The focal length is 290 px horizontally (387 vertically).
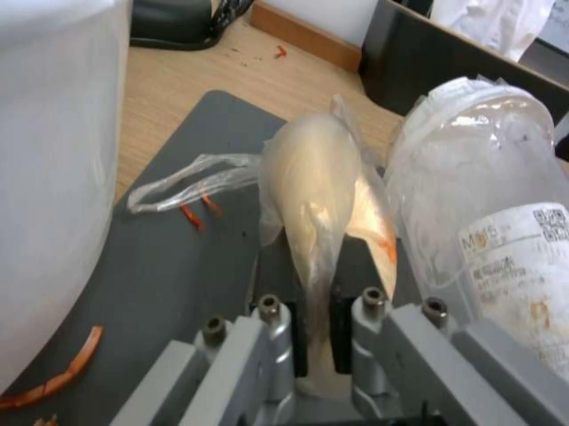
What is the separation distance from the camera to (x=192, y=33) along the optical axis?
276 mm

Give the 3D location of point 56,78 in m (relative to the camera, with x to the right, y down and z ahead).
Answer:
(-0.041, -0.019, 0.052)

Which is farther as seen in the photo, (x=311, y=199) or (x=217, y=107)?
(x=217, y=107)

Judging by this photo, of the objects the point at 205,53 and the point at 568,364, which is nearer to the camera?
the point at 568,364

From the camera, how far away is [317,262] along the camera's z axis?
10.1 cm

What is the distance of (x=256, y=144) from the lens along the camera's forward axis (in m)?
0.211

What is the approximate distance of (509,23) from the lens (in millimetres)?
330

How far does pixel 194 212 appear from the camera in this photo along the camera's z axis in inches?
6.03

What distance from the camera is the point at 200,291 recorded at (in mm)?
128

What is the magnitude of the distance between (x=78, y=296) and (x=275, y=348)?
0.248 feet

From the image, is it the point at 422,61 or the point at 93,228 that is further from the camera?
the point at 422,61

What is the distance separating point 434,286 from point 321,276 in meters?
0.059

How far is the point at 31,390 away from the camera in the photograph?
0.294 feet

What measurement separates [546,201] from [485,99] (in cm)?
4.3

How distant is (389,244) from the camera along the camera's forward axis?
11.8 cm

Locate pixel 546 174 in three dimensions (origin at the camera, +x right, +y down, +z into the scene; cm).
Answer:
(10.5, -1.2, 11.4)

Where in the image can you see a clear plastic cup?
(486, 194)

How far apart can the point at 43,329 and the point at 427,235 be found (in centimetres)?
14.9
